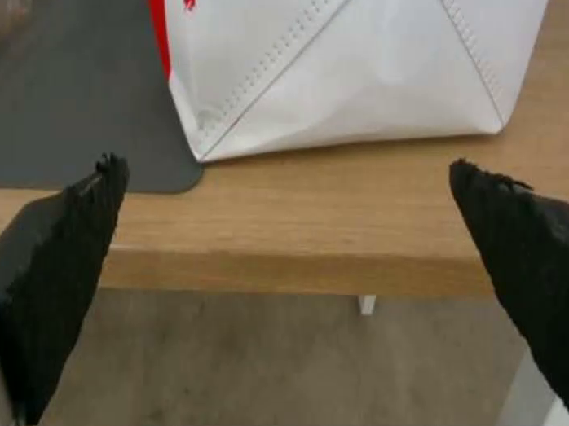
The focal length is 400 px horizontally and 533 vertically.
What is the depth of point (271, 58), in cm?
21.2
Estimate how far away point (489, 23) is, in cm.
21.7
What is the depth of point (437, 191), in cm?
23.3
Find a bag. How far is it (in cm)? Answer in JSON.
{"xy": [355, 15], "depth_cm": 20.4}
